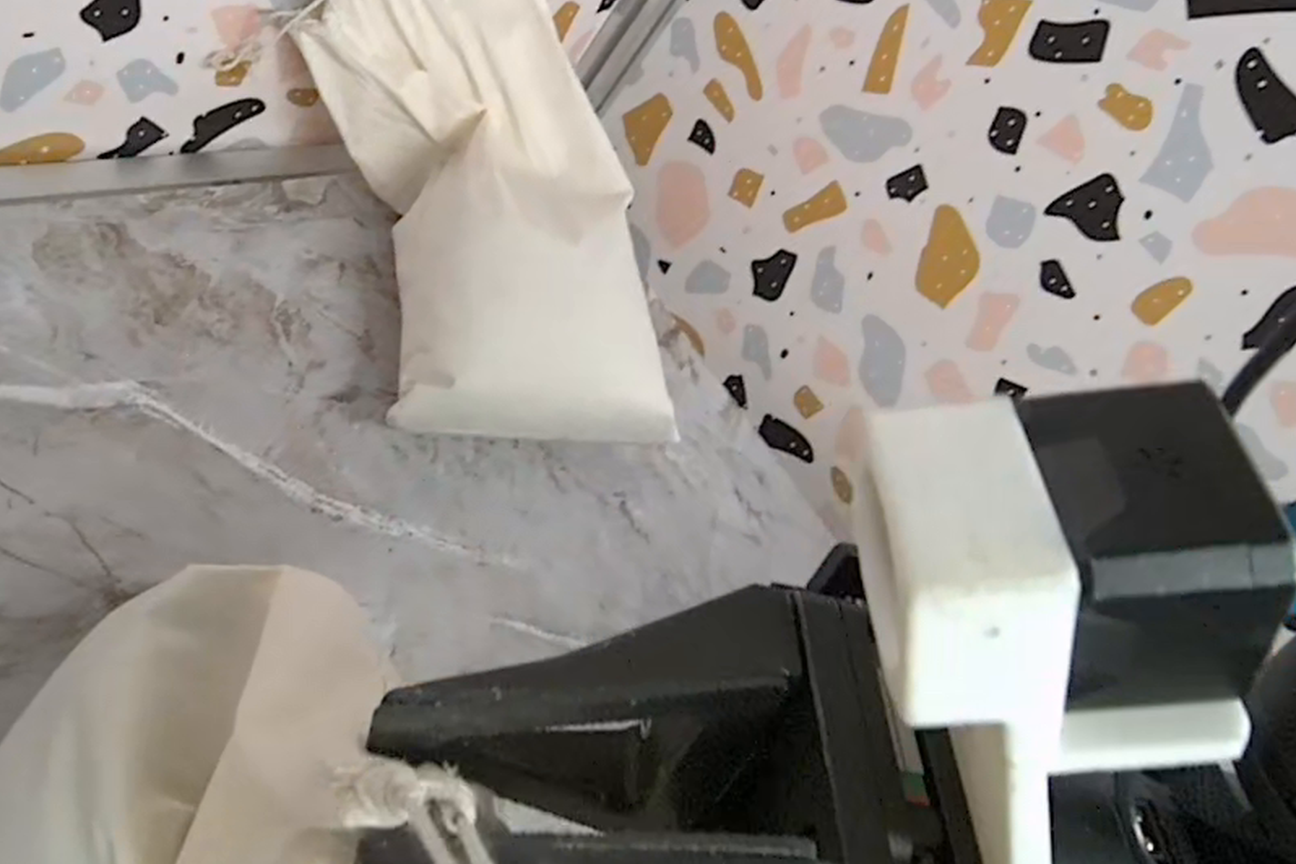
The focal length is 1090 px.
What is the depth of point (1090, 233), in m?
0.680
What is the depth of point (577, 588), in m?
0.571
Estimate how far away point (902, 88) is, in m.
0.737
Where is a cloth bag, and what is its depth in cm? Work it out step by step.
Location: (426, 39)
Endpoints: (397, 226), (621, 170)
Apparent span = √((621 − 397)² + (226 − 170)²) = 231 px
True span ≈ 13.2 cm
Depth = focal length × true span ÷ apparent span = 1090 × 13.2 ÷ 231 = 62.3 cm
